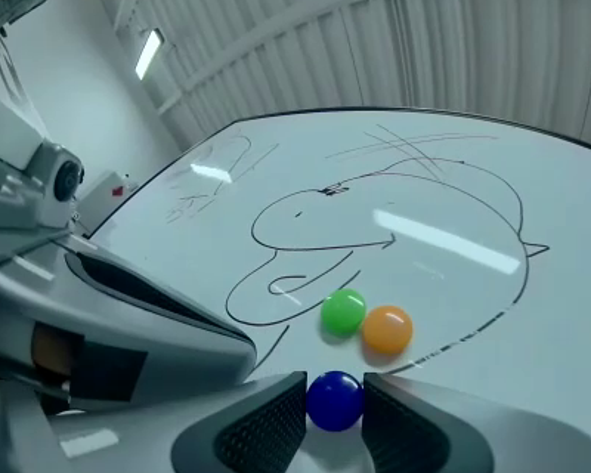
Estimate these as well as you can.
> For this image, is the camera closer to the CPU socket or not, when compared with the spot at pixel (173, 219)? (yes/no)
Not visible.
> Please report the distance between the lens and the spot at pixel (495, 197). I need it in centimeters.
15.6 cm.
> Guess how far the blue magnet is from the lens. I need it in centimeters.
8.6 cm.
